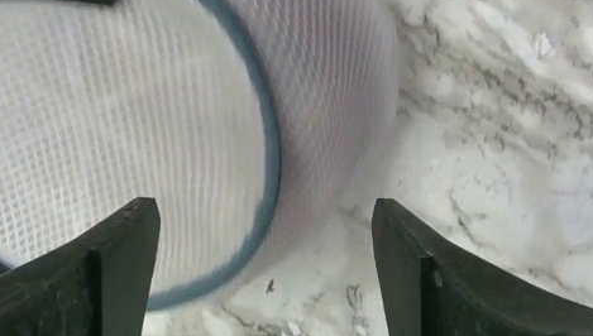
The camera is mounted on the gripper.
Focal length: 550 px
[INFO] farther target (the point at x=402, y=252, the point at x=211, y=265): The point at x=211, y=265.
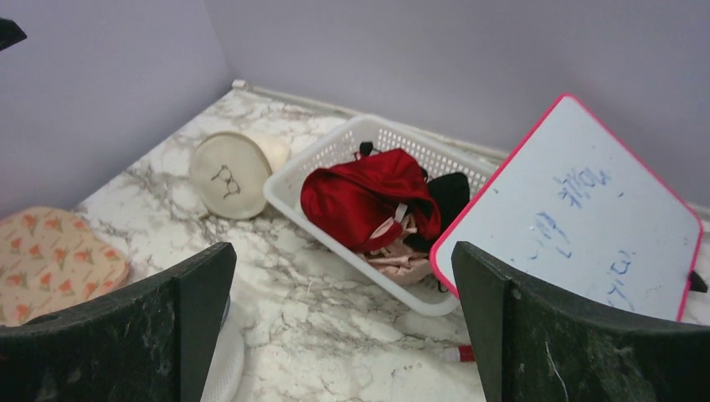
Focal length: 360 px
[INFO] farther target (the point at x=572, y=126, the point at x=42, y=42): The point at x=42, y=42.
